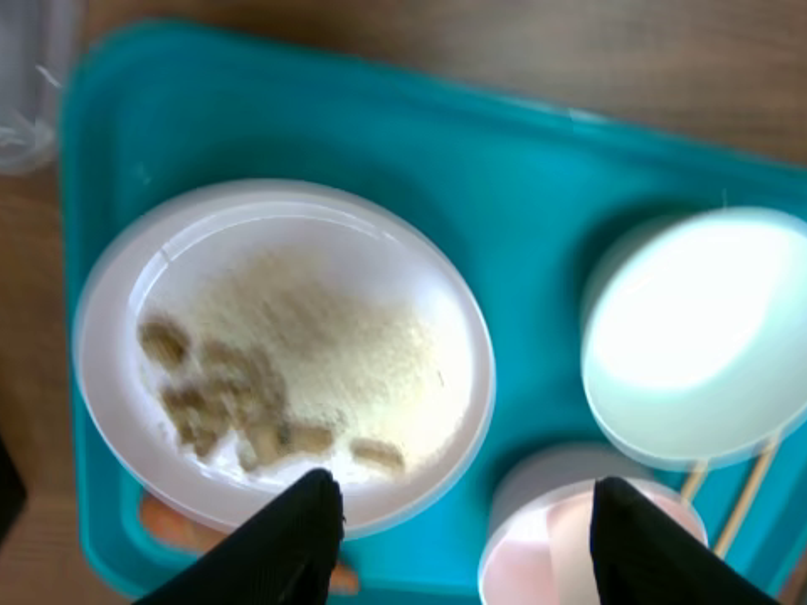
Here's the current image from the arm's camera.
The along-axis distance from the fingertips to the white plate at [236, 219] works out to 154 mm.
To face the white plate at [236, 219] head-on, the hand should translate 99 mm to the left and 2 mm up.
